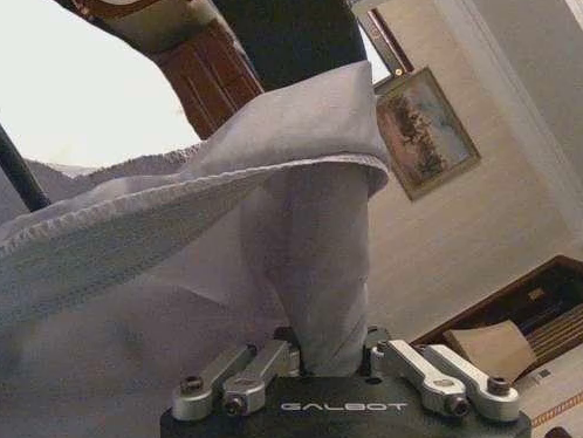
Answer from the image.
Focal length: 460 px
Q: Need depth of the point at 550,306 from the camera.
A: 335 centimeters
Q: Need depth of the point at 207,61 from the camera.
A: 312 centimeters
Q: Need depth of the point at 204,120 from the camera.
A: 315 centimeters
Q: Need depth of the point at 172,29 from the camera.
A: 325 centimeters
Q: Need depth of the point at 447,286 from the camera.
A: 362 centimeters
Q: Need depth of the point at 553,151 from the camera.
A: 346 centimeters
